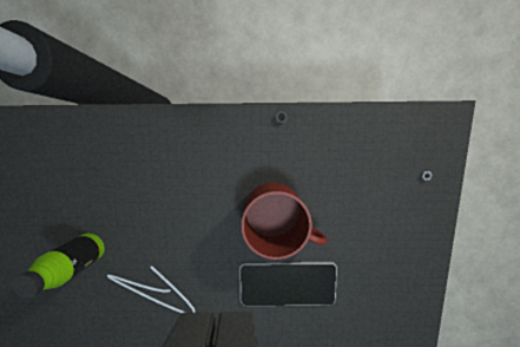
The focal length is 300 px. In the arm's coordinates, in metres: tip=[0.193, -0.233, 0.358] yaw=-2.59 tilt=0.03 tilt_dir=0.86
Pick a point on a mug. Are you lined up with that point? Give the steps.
Mug: pixel (277, 222)
Going straight down, the gripper lands at: (248, 186)
Error right in the picture ≈ 0.047 m
Error up in the picture ≈ -0.057 m
Picture right, in the arm's axes = (cos(yaw), sin(yaw)) = (cos(-2.59), sin(-2.59)) = (-0.852, -0.524)
Picture up, in the arm's axes = (-sin(yaw), cos(yaw)) = (0.524, -0.852)
Move = error right * picture right + error up * picture up = 0.047 * (-0.852, -0.524) + (-0.057) * (0.524, -0.852) = (-0.070, 0.024) m
New position = tip + move = (0.193, -0.233) + (-0.070, 0.024) = (0.123, -0.209) m
Distance to move = sqrt((-0.070)^2 + 0.024^2) = 0.074 m
Lined up (within 0.02 m)? 0.074 >= 0.02, so no
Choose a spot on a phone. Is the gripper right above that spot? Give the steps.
Phone: pixel (288, 283)
Going straight down, the gripper lands at: (248, 186)
Error right in the picture ≈ 0.066 m
Error up in the picture ≈ -0.162 m
Picture right, in the arm's axes = (cos(yaw), sin(yaw)) = (cos(-2.59), sin(-2.59)) = (-0.852, -0.524)
Picture up, in the arm's axes = (-sin(yaw), cos(yaw)) = (0.524, -0.852)
Move = error right * picture right + error up * picture up = 0.066 * (-0.852, -0.524) + (-0.162) * (0.524, -0.852) = (-0.141, 0.103) m
New position = tip + move = (0.193, -0.233) + (-0.141, 0.103) = (0.052, -0.130) m
Distance to move = sqrt((-0.141)^2 + 0.103^2) = 0.175 m
Lined up (within 0.02 m)? 0.175 >= 0.02, so no
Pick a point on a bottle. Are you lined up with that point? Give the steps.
Bottle: pixel (59, 266)
Going straight down, the gripper lands at: (248, 186)
Error right in the picture ≈ -0.244 m
Error up in the picture ≈ -0.091 m
Picture right, in the arm's axes = (cos(yaw), sin(yaw)) = (cos(-2.59), sin(-2.59)) = (-0.852, -0.524)
Picture up, in the arm's axes = (-sin(yaw), cos(yaw)) = (0.524, -0.852)
Move = error right * picture right + error up * picture up = -0.244 * (-0.852, -0.524) + (-0.091) * (0.524, -0.852) = (0.160, 0.205) m
New position = tip + move = (0.193, -0.233) + (0.160, 0.205) = (0.353, -0.028) m
Distance to move = sqrt(0.160^2 + 0.205^2) = 0.260 m
Lined up (within 0.02 m)? 0.260 >= 0.02, so no
